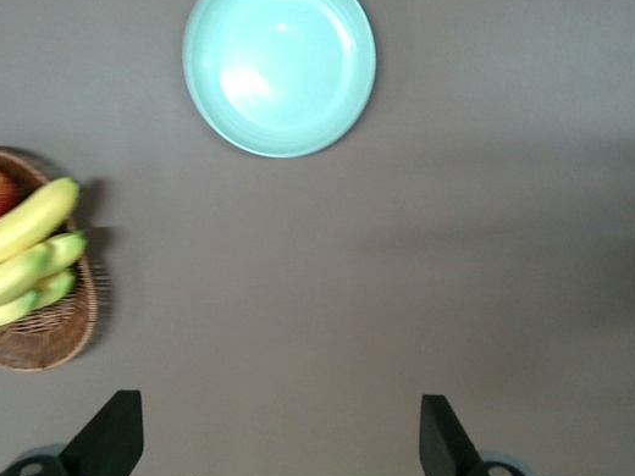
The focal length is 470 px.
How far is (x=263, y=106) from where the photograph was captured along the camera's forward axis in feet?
1.719

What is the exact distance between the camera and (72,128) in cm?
53.9

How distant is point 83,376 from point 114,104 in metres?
0.358

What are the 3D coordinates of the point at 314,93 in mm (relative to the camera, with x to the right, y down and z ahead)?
(-3, -159, 520)

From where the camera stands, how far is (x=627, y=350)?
0.599m

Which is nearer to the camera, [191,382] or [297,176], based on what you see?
[297,176]

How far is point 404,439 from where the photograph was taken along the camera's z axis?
0.637 m

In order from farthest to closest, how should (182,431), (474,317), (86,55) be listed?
(182,431)
(474,317)
(86,55)

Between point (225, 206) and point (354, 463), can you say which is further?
point (354, 463)

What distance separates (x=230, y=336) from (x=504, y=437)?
0.392m

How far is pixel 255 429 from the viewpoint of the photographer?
637 mm

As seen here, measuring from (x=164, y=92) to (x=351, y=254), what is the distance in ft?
0.932

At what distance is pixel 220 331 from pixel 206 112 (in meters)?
0.270

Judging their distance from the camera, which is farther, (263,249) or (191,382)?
(191,382)

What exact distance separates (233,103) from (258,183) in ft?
0.308

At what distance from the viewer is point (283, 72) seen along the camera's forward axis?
0.516m

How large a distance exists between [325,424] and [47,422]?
0.385m

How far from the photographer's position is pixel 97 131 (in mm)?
540

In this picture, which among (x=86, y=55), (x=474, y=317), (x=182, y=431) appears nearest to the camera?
(x=86, y=55)

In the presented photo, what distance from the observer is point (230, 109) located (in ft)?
1.711

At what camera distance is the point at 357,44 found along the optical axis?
49.9cm

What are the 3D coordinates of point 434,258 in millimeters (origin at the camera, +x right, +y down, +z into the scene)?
(140, 24, 572)

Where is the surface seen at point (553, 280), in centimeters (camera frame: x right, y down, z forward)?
(28.8, 5.1, 57.7)
